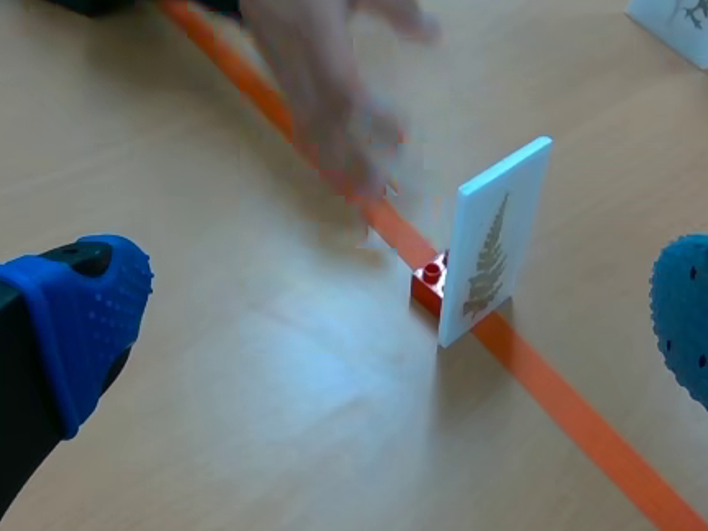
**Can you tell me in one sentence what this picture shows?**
A blurred hand reaches over a pale wooden surface with an orange strip across it, near an upright white panel with a fern-like picture and a small red block behind it, while blue-tipped gripper fingers show at the sides.

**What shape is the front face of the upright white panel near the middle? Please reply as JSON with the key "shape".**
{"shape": "rectangle"}

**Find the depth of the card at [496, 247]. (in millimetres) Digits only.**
308

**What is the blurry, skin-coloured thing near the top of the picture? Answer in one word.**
Hand

